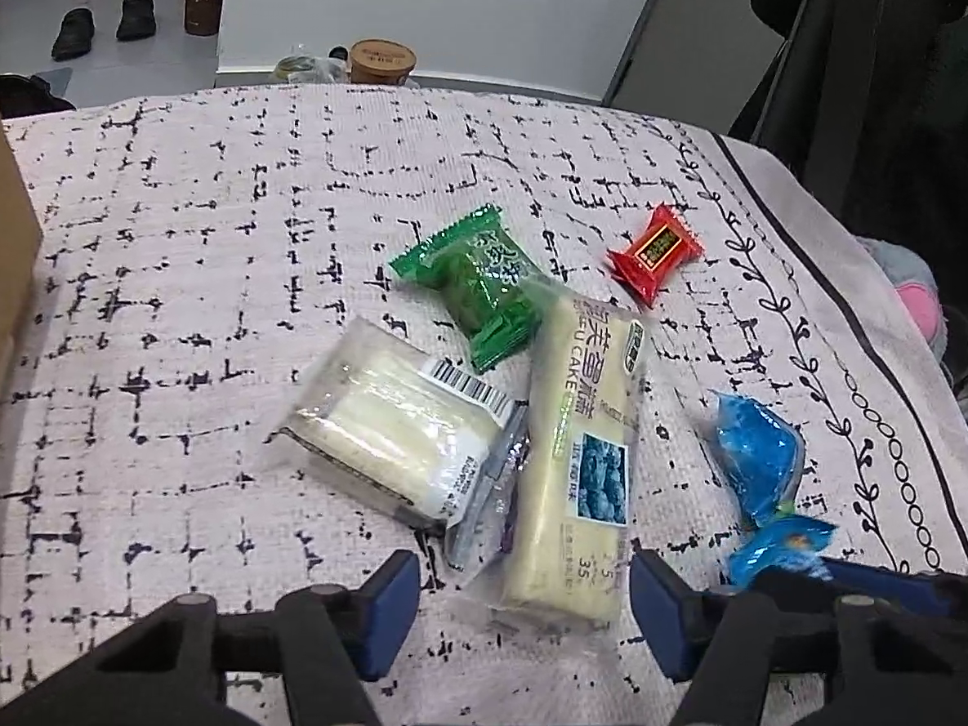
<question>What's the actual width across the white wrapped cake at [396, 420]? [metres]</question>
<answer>0.065 metres</answer>
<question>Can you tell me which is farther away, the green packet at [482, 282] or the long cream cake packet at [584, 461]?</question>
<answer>The green packet</answer>
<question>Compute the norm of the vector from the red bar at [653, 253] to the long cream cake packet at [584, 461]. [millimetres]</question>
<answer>134 millimetres</answer>
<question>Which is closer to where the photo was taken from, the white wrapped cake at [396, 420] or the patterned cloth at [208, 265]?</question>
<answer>The white wrapped cake</answer>
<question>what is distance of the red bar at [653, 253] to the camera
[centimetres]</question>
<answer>28.6 centimetres</answer>
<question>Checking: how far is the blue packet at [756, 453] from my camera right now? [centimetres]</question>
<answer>22.6 centimetres</answer>
